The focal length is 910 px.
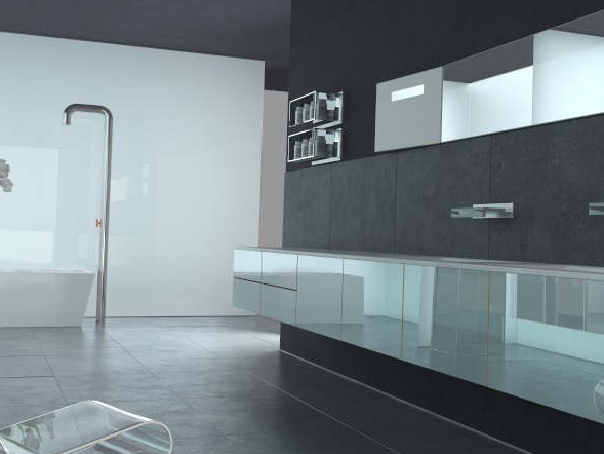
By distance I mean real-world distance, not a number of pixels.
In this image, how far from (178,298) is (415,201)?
7.15 metres

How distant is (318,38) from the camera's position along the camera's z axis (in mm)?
8781

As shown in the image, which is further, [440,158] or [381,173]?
[381,173]

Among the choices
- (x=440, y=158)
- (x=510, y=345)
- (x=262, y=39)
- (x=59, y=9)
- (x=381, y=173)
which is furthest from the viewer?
(x=262, y=39)

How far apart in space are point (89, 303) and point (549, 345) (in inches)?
390

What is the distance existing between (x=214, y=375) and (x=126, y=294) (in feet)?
17.6

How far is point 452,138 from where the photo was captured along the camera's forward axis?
19.7ft

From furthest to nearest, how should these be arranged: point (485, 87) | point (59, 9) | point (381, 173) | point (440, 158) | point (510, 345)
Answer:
1. point (59, 9)
2. point (381, 173)
3. point (440, 158)
4. point (485, 87)
5. point (510, 345)

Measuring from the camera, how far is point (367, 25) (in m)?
7.61

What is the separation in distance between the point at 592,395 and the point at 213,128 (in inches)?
409

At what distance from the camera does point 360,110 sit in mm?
7694

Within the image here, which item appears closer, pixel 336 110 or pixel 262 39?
pixel 336 110

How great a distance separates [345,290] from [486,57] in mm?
1734

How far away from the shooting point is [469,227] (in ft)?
19.1

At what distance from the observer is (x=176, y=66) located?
13123mm

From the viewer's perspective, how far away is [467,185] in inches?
230

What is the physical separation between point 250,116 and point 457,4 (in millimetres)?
7601

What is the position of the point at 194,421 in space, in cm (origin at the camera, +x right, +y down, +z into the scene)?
(-68, 123, 589)

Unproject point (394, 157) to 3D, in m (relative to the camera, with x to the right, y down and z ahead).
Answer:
(0.71, -0.53, 6.96)

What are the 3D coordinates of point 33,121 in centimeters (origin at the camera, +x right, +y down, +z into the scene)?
(-357, -141, 1252)

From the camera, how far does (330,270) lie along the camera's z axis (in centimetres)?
613

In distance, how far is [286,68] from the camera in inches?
557
